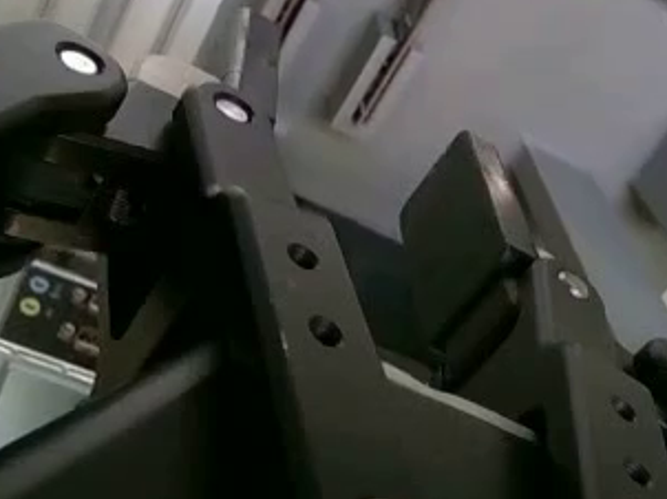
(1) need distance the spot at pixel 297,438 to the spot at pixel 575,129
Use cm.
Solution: 25.9
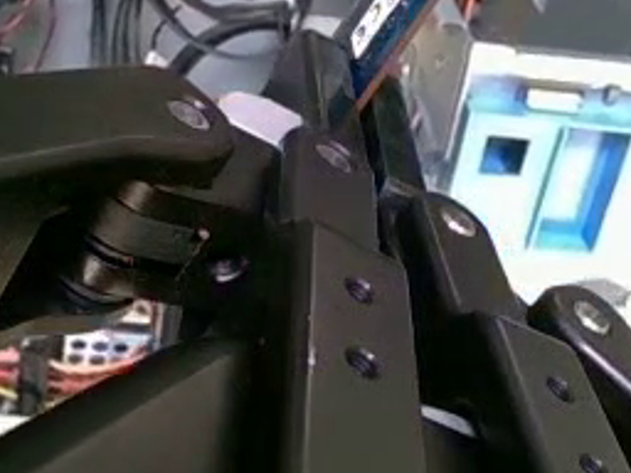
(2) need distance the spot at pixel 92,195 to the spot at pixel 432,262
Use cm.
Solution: 4.1
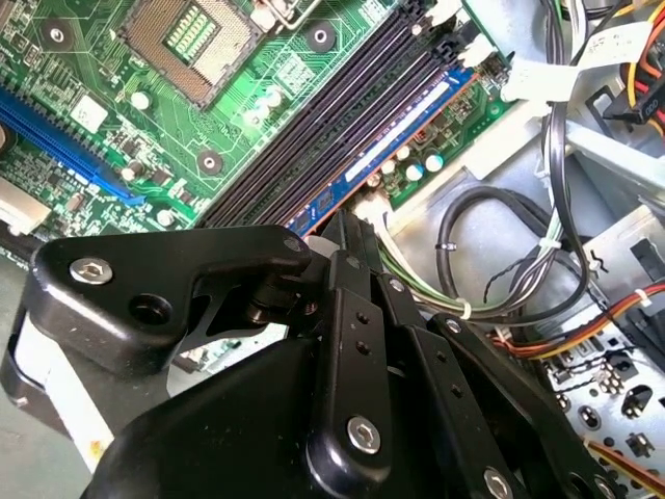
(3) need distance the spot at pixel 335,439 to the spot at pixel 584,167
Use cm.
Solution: 20.0
